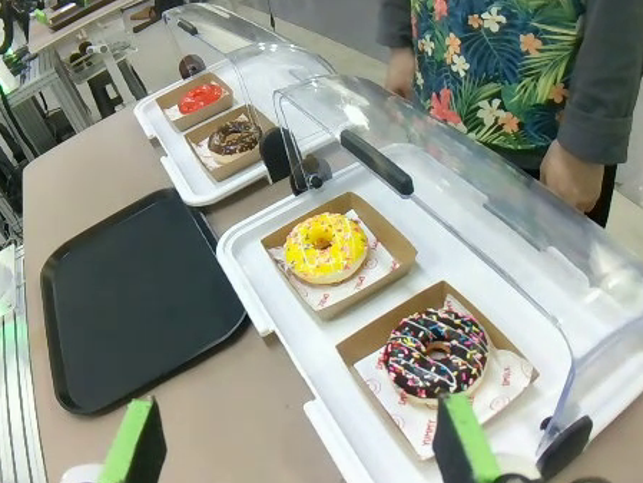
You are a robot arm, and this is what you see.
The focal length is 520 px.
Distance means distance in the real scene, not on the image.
The distance separating the spot at column 109, row 45 and the spot at column 414, row 466 is roughly 2.256 m.
The spot at column 374, row 417 lies at a distance from the spot at column 460, row 224 of about 0.193 m.
The camera sees the spot at column 460, row 224 at a depth of 0.371 m.
The z-distance from the camera to the spot at column 374, row 417 is 0.445 m.
Of the spot at column 99, row 290 and the spot at column 393, row 432, the one in front from the camera's view is the spot at column 393, row 432.
Going straight from the spot at column 99, row 290 to the spot at column 393, row 432 covers 0.452 m.
